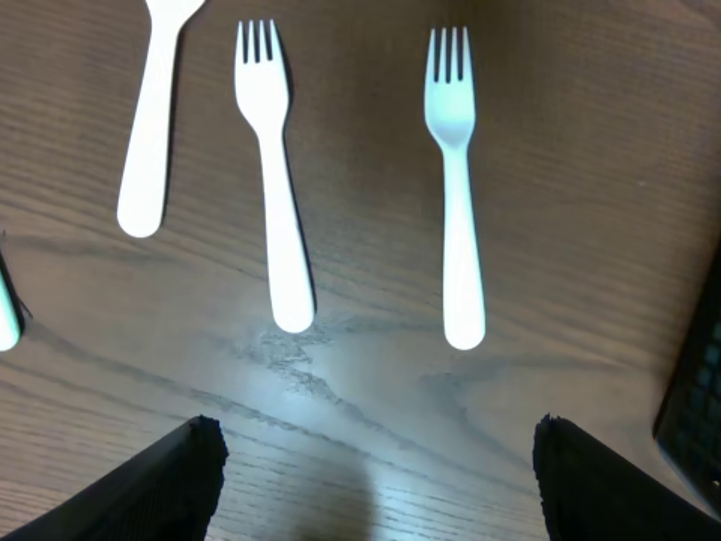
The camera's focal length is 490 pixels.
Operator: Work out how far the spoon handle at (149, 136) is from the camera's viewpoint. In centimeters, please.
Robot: 24.9 centimeters
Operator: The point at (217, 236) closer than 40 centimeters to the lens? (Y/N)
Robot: Y
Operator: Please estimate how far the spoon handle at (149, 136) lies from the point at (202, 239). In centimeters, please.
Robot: 5.8 centimeters
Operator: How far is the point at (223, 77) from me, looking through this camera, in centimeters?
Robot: 24.8 centimeters
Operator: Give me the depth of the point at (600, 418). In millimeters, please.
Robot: 269 millimeters
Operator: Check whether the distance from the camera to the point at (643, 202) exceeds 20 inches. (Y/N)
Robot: N
